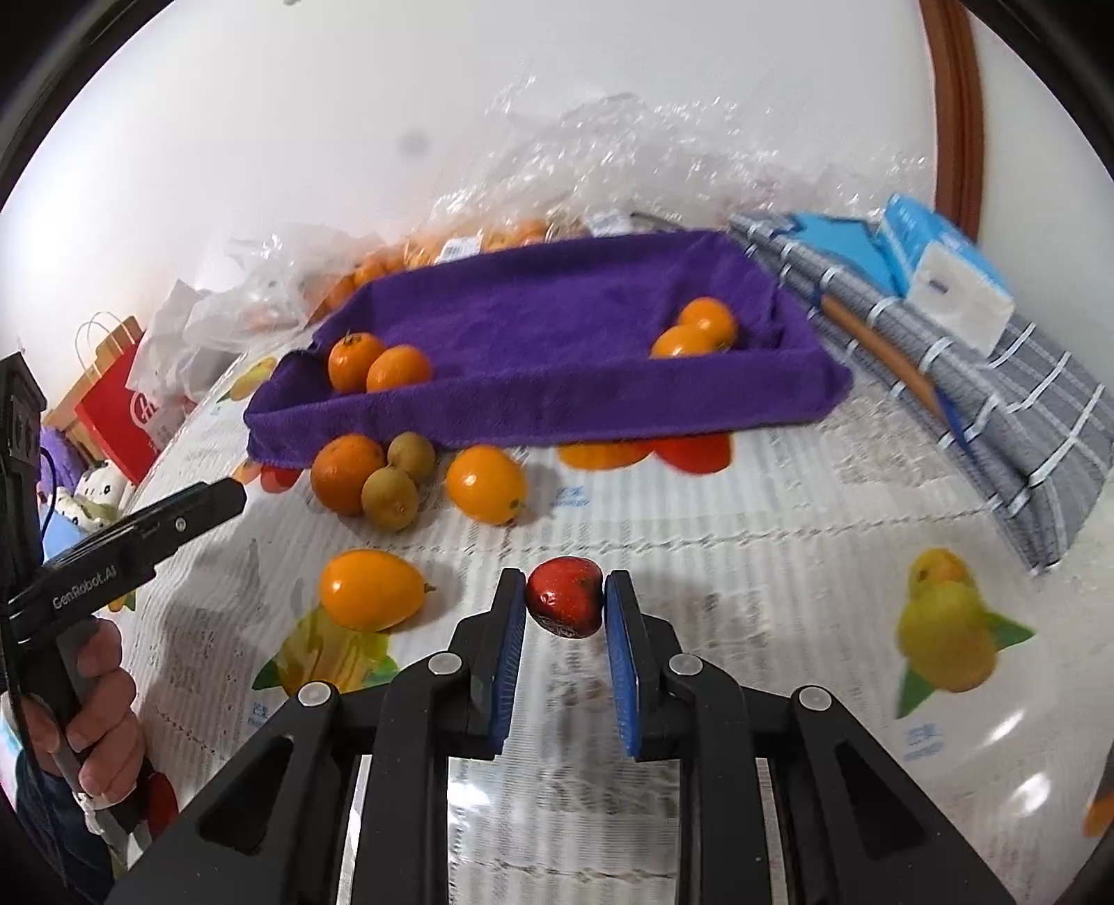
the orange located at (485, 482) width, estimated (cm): 4
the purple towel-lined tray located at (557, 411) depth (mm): 194
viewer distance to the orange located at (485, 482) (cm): 17
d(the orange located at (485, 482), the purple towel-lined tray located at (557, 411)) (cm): 5
